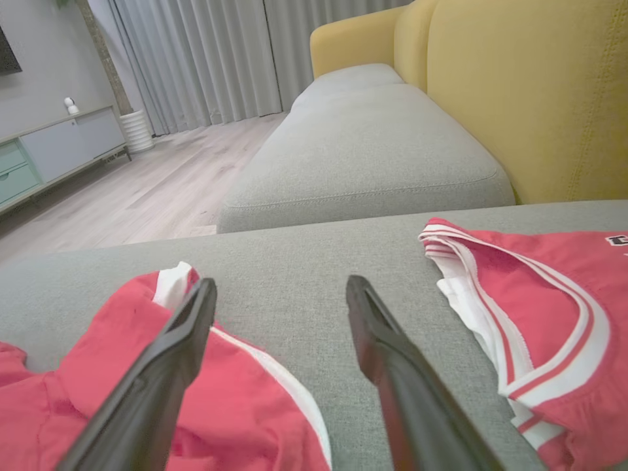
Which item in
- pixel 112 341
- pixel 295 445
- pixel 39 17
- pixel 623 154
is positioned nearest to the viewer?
pixel 295 445

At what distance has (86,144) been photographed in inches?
92.81

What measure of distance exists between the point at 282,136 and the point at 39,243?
58.99 inches

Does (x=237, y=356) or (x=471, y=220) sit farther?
(x=471, y=220)

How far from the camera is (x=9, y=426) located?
7.02 inches

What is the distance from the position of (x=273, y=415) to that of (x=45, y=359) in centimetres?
24.3

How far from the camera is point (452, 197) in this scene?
579mm

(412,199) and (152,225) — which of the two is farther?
(152,225)

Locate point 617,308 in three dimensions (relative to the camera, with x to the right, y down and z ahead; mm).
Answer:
(186, 45, 209)

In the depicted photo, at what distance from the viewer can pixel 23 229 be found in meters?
1.783

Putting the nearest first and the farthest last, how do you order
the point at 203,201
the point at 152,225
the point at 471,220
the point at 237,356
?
the point at 237,356, the point at 471,220, the point at 152,225, the point at 203,201

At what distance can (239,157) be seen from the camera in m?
2.286

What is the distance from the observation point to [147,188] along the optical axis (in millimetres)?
2029

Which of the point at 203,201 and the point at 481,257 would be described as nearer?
the point at 481,257

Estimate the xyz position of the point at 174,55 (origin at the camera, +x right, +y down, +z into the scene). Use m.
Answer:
(-1.492, -1.929, 3.415)

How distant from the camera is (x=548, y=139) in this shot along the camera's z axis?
52.7 centimetres

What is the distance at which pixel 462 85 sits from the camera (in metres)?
0.925

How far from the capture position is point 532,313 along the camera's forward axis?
218mm

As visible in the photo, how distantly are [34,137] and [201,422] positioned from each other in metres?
2.619

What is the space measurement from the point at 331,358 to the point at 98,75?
3833 mm

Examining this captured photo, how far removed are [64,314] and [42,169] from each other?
7.610 ft

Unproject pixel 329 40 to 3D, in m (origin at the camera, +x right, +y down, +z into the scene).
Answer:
(0.108, -1.470, 2.568)

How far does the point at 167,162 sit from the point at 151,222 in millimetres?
1212
